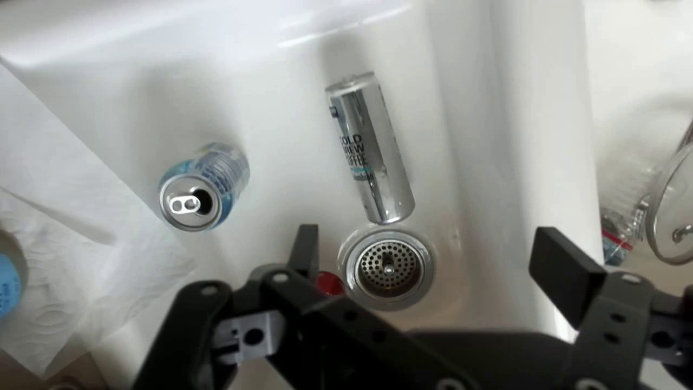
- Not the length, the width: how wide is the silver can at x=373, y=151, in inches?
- Maybe 2.2 inches.
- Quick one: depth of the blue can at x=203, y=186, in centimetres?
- Maybe 34.4 centimetres.
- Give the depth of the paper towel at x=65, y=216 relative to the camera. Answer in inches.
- It's 10.7 inches away.
